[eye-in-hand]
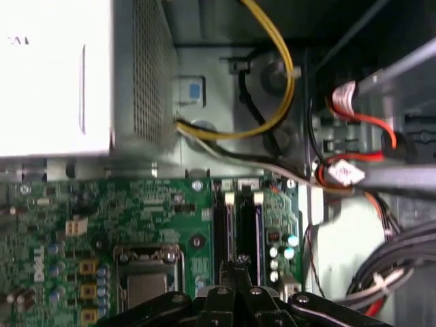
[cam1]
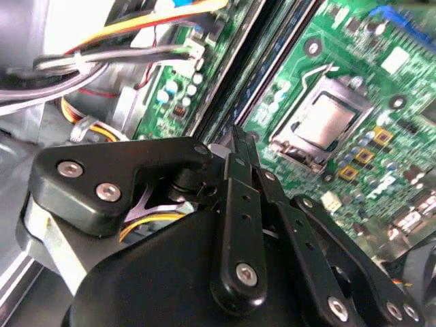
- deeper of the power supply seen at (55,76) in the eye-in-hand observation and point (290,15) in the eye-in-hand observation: Point (290,15) in the eye-in-hand observation.
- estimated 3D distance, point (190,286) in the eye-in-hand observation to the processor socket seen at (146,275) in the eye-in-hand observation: 34 mm.
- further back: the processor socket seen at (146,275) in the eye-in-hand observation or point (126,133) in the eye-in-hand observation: The processor socket seen at (146,275) in the eye-in-hand observation.
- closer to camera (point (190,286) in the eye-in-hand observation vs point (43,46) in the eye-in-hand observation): Point (43,46) in the eye-in-hand observation.
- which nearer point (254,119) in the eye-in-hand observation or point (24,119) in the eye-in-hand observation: Point (24,119) in the eye-in-hand observation.
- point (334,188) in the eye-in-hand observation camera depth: 194 mm.
